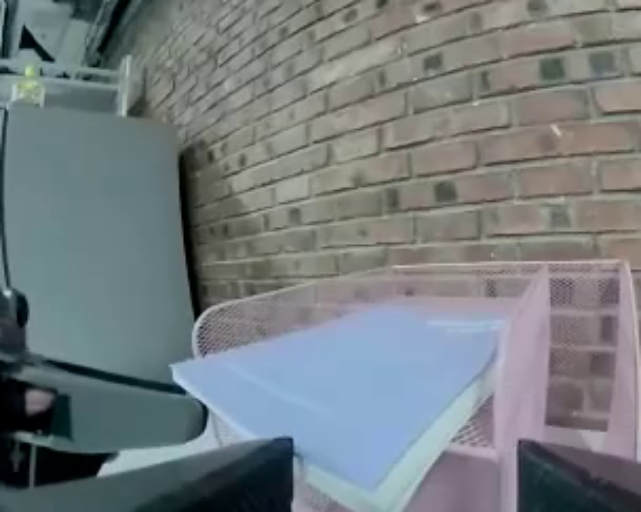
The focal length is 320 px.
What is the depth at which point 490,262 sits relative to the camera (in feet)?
1.496

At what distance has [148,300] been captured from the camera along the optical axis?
34.60 inches

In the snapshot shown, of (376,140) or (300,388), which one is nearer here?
(300,388)

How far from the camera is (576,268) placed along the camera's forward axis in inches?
14.34

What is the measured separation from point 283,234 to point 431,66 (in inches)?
18.83

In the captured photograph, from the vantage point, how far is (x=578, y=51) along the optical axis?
33.4 centimetres

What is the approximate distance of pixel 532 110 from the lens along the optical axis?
1.291 feet

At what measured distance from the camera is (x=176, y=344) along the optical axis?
921 millimetres

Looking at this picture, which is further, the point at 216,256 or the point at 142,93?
the point at 142,93

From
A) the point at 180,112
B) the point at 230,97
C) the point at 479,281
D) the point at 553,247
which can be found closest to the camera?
the point at 553,247

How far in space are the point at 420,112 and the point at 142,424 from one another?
22.27 inches

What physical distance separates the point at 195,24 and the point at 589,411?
60.90 inches

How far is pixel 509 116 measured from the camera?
0.418 m

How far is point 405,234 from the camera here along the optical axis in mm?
557

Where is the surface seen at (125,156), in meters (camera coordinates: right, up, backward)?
(-0.542, 0.274, -0.848)

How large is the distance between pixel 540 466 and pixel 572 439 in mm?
482

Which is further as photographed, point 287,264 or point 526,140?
point 287,264

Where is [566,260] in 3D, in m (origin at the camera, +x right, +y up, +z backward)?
(0.355, 0.001, -0.376)

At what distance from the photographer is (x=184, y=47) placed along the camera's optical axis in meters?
1.075

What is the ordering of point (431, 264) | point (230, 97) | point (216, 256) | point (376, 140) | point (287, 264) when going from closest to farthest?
point (431, 264)
point (376, 140)
point (287, 264)
point (230, 97)
point (216, 256)

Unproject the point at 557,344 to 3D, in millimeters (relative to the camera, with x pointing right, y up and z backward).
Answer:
(360, -134, -386)

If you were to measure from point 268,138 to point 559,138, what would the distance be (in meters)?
0.633

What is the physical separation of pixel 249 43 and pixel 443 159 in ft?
2.187
